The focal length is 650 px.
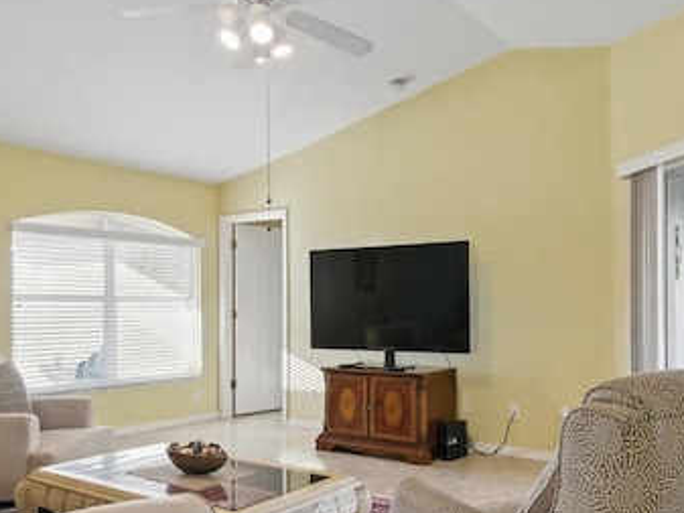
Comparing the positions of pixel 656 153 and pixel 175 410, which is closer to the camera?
pixel 656 153

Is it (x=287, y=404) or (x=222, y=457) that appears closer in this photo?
(x=222, y=457)

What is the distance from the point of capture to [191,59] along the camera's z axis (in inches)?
170

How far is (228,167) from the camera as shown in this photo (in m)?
6.30

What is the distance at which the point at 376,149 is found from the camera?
5622 millimetres

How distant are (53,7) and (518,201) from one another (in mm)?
3205

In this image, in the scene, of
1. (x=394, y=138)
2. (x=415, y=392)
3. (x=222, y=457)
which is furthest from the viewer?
(x=394, y=138)

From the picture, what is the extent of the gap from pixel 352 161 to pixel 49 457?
136 inches

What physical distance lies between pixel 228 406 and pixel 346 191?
2540 mm

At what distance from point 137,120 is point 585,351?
3.72 meters

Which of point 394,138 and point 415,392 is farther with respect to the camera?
point 394,138

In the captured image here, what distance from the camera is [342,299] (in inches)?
210

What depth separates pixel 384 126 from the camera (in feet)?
18.3

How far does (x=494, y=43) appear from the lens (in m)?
4.69

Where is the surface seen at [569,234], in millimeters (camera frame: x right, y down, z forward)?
(1633, -155, 4555)

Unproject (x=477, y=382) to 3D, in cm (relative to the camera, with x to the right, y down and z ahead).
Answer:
(106, 99, 492)

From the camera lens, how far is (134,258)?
604 centimetres

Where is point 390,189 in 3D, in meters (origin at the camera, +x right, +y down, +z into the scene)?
(0.42, -0.56, 5.51)

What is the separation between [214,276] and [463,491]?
3656 mm

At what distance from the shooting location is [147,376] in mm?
5998

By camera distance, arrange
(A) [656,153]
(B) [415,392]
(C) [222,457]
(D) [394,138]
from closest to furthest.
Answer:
(C) [222,457], (A) [656,153], (B) [415,392], (D) [394,138]

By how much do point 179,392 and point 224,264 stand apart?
1.34 metres

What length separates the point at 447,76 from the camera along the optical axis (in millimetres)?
5156
